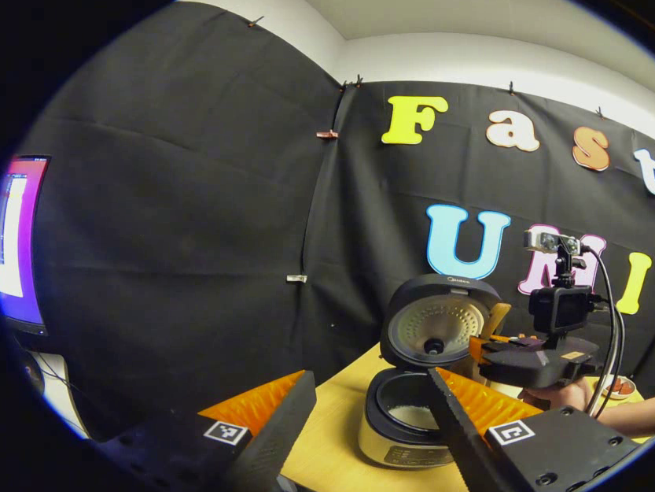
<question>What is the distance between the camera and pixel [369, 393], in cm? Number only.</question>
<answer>39</answer>
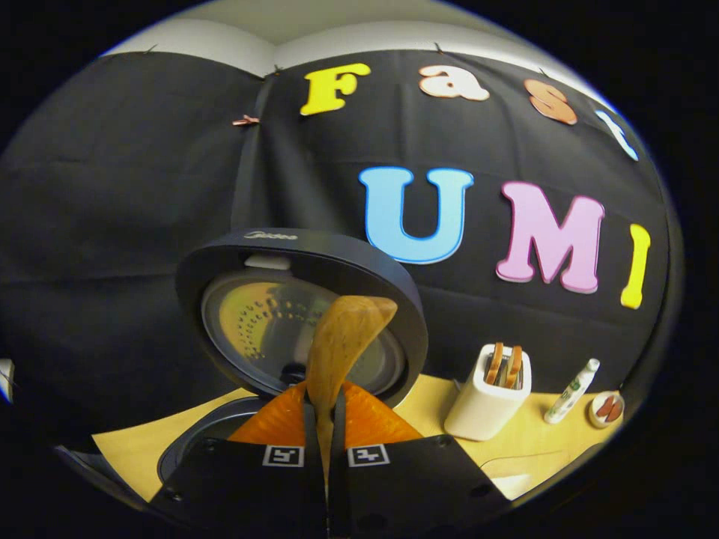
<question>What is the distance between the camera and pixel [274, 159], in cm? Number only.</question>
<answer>75</answer>
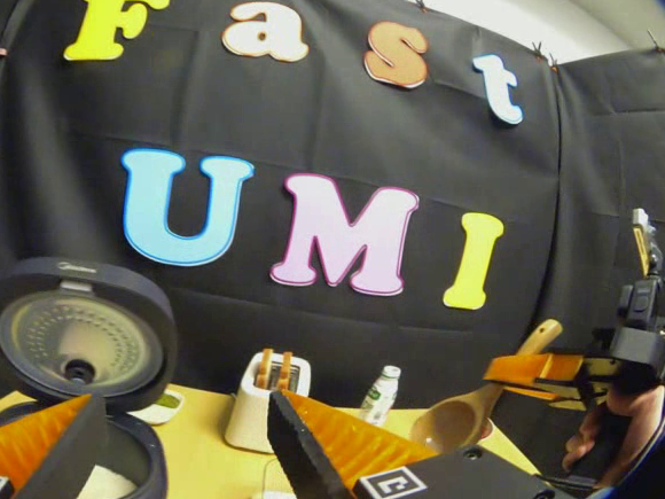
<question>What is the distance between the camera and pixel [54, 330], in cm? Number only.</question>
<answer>33</answer>
